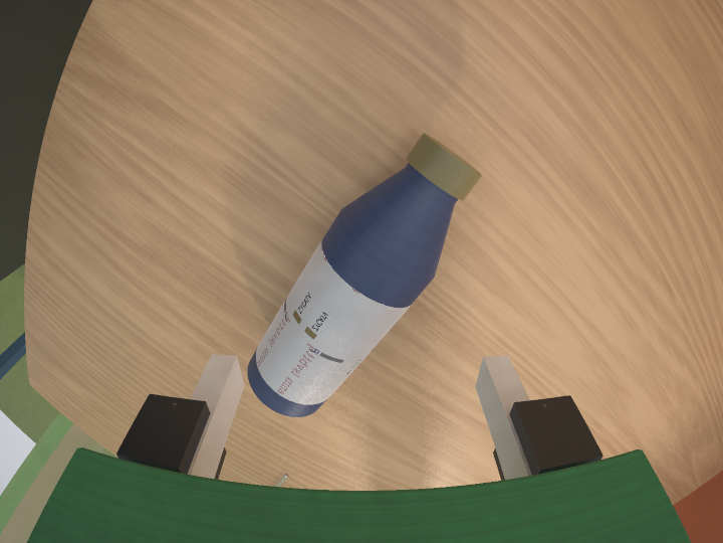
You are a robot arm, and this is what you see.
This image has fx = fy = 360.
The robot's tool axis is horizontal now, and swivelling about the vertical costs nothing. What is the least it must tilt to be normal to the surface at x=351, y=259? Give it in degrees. 61 deg
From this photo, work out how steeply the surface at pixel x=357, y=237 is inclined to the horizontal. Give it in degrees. 42 deg
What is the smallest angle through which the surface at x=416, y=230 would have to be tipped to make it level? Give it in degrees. 23 deg
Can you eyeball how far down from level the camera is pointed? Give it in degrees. 62 deg
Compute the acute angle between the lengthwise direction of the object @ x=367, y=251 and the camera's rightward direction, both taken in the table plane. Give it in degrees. 58 deg
